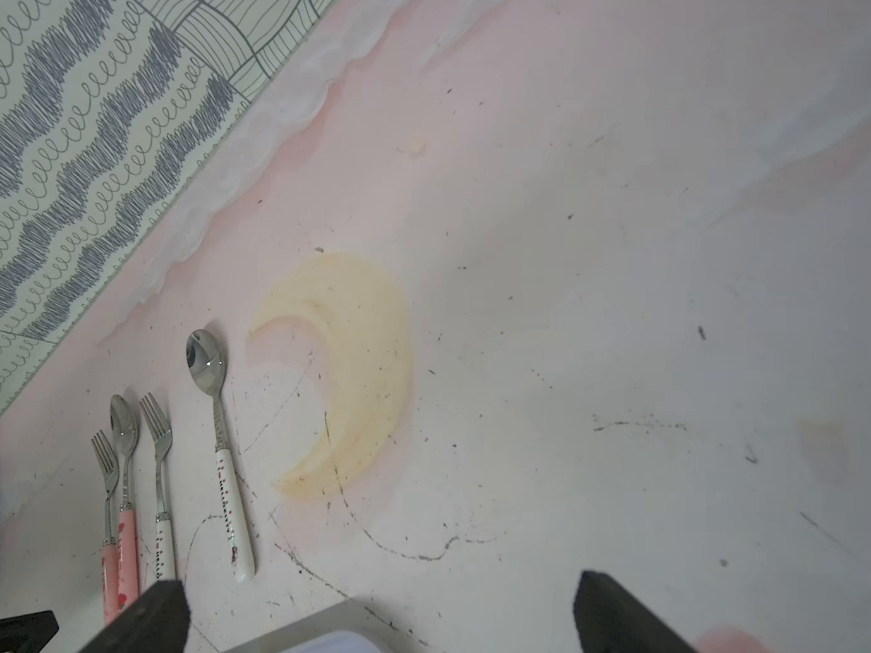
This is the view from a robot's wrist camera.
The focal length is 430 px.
How far left or right of the fingertips is the spoon seen at (207, 363)? A rough figure will do.
=> Left by 13 cm
How much approach distance remains between the fingertips and the matching fork seen at (156, 419)? A rough figure will do.
=> Approx. 24 cm
What forward advance puts the fingertips level with the spoon seen at (207, 363)? A rough figure will do.
=> Approx. 23 cm
Which direction and how far sideways to align the fingertips with the matching fork seen at (156, 419)? A rough figure will do.
=> Left by 19 cm
